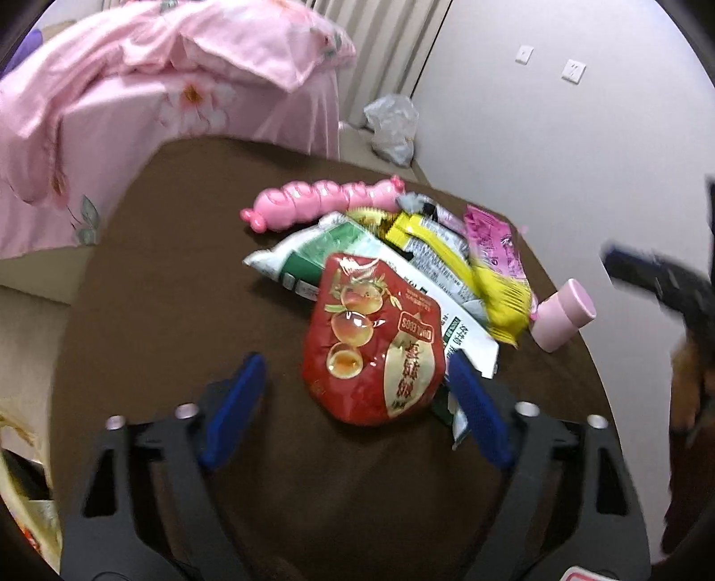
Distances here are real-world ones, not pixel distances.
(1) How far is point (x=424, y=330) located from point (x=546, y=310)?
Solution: approx. 18.6 centimetres
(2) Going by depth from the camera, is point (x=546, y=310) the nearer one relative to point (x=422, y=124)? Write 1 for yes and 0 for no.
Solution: 1
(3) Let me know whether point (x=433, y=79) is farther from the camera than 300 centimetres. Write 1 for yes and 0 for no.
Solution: 0
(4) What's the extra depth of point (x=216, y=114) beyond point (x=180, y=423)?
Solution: approx. 18.1 centimetres
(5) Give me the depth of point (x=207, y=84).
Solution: approx. 21.5 centimetres
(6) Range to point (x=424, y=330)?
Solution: approx. 13.4 centimetres
